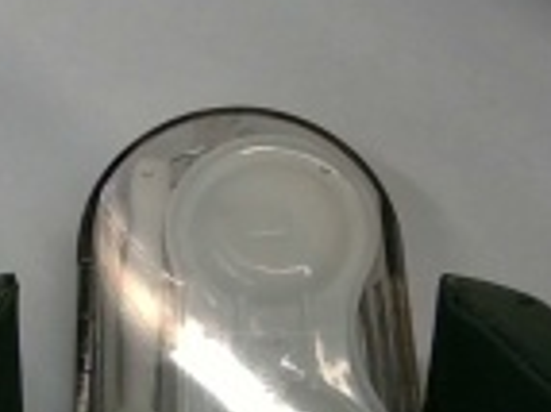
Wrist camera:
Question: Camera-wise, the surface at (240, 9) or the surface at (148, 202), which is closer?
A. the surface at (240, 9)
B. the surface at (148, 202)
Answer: B.

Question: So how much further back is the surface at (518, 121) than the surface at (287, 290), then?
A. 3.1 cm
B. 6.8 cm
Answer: A.

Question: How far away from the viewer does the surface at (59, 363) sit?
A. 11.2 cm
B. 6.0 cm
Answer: A.

